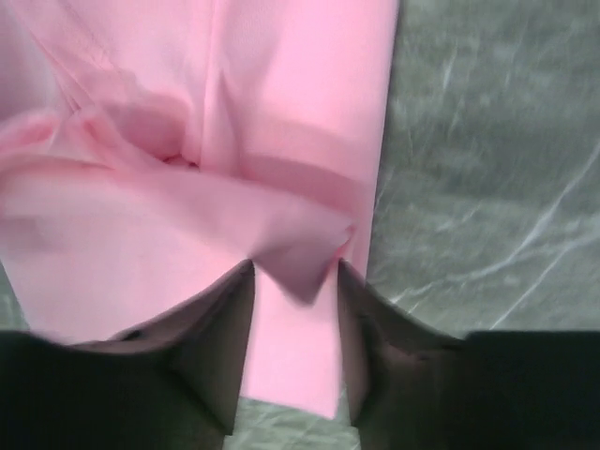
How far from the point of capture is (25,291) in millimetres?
247

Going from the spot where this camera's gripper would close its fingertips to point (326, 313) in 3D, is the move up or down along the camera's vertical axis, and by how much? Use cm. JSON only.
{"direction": "down", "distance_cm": 3.4}

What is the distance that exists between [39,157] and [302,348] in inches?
6.91

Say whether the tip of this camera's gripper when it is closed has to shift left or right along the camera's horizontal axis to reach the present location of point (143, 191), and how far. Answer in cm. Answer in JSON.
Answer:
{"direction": "left", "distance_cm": 7.6}

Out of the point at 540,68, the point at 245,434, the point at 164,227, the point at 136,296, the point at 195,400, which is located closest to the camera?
the point at 195,400

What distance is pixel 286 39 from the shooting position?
159 millimetres

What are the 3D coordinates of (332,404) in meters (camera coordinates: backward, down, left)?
(-0.246, 0.122, -0.017)

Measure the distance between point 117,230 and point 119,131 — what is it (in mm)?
59

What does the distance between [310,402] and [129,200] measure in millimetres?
173

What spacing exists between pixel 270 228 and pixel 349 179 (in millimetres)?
46

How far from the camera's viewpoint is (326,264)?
0.18 meters

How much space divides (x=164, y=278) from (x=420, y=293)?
151 mm

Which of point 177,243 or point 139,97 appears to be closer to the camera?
point 139,97

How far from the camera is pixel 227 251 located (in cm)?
19.6

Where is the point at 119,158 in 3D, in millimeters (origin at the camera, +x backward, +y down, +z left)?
(-178, -31, 91)

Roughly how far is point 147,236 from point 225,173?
0.06 metres

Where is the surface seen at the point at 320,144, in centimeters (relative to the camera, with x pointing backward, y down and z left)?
(-17.8, -3.8, -0.6)

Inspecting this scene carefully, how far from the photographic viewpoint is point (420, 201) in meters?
0.19

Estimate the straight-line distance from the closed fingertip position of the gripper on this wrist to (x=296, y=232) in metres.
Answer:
0.03

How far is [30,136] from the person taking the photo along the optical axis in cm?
17.5

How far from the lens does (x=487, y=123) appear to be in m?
0.17

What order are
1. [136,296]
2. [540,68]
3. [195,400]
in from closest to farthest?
[195,400]
[540,68]
[136,296]

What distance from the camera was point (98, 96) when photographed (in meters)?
0.18

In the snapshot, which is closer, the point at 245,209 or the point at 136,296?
the point at 245,209

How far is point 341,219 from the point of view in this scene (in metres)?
0.17

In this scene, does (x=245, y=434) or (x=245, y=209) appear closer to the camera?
(x=245, y=209)

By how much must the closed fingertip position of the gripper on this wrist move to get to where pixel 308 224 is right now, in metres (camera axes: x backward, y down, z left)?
(-0.022, -0.018, -0.006)
